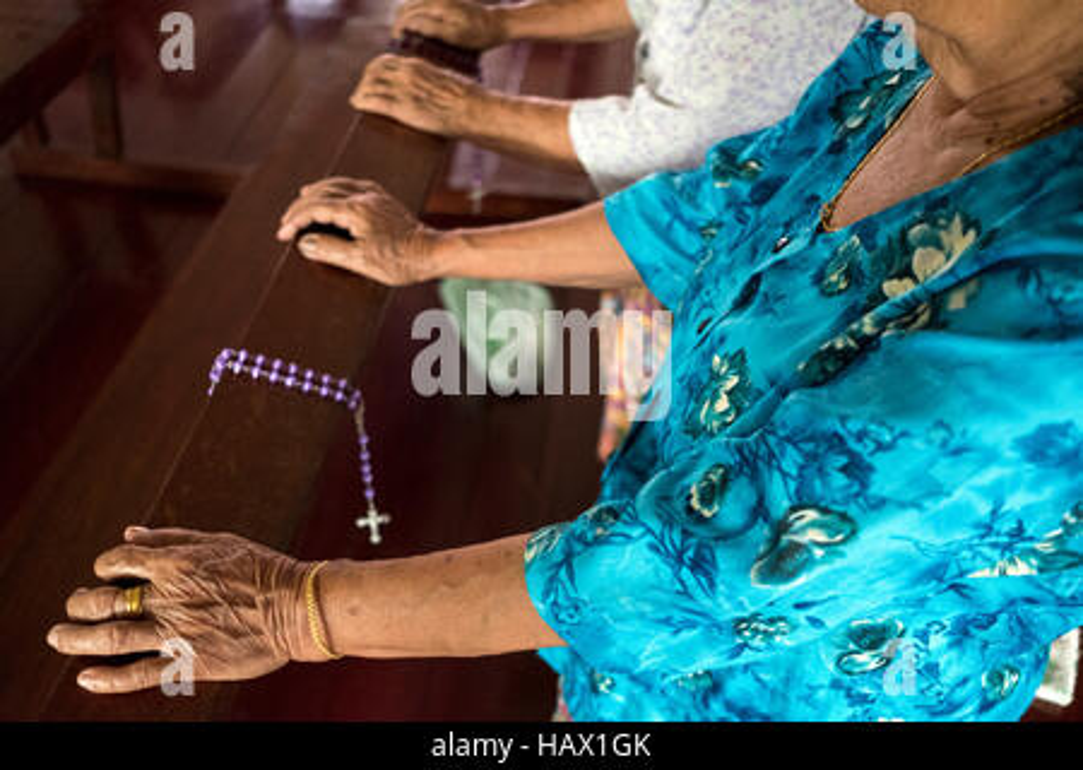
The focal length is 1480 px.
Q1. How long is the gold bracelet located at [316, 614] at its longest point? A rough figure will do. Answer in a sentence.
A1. Along its longest axis, the gold bracelet located at [316, 614] measures 60mm.

